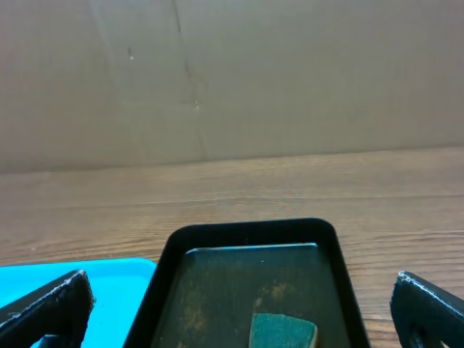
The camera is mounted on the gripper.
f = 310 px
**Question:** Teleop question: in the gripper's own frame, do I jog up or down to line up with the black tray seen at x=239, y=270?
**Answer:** Move the gripper down.

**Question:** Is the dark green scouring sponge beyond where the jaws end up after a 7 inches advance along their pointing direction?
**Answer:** No

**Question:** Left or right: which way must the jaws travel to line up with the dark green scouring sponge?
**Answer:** It's right for the dark green scouring sponge.

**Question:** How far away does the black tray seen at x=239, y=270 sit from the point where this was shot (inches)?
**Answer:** That's 13.9 inches.

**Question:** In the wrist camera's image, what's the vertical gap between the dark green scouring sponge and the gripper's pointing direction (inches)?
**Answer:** 5.8 inches down.

